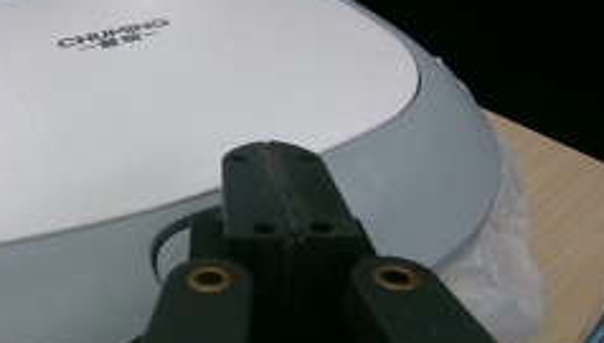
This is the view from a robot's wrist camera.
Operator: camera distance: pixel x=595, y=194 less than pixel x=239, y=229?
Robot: No.
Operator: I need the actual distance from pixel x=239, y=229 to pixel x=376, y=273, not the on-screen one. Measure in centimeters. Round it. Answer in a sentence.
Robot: The actual distance between pixel x=239, y=229 and pixel x=376, y=273 is close to 2 centimeters.
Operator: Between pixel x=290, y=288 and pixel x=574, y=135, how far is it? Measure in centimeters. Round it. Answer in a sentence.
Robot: Pixel x=290, y=288 lies at a distance from pixel x=574, y=135 of about 105 centimeters.
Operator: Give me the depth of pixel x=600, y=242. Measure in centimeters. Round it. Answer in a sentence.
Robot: Along the camera's viewing axis, pixel x=600, y=242 is 49 centimeters out.
